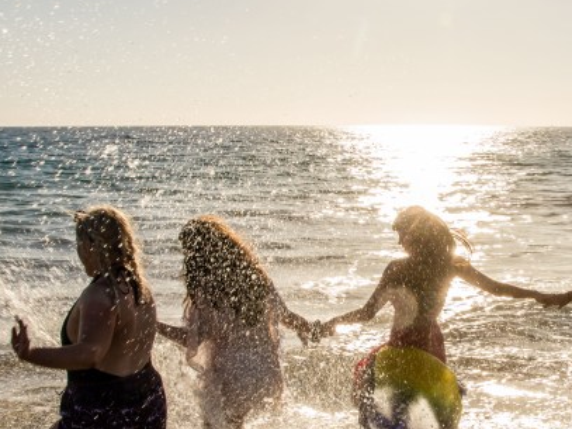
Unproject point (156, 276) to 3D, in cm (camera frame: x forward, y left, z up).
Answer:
(1337, 214, -105)

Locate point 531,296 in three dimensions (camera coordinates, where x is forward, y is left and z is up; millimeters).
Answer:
(6098, -2013, -669)

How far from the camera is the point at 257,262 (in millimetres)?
5253

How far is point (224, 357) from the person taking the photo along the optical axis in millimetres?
5118

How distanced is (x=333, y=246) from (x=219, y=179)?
22491 mm

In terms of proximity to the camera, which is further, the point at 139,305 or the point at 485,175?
the point at 485,175

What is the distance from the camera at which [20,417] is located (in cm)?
751

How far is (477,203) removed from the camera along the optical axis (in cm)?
2841

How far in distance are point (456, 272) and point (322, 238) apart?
12.6 metres

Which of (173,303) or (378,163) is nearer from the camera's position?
(173,303)

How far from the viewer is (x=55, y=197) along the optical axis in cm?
2864

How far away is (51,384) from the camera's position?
8.38 metres

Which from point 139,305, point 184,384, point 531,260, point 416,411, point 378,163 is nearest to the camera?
point 139,305

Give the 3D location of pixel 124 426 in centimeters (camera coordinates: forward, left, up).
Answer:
(420, 84, -112)

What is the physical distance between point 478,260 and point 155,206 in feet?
48.3

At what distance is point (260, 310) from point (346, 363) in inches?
159

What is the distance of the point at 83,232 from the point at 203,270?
985 millimetres

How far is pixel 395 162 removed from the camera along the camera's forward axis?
6474 centimetres

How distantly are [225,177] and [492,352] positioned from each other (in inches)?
1234

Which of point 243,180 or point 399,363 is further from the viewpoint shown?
point 243,180

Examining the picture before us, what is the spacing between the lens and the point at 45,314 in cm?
1114

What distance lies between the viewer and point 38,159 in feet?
185

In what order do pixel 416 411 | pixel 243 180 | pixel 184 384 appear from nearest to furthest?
pixel 416 411 → pixel 184 384 → pixel 243 180
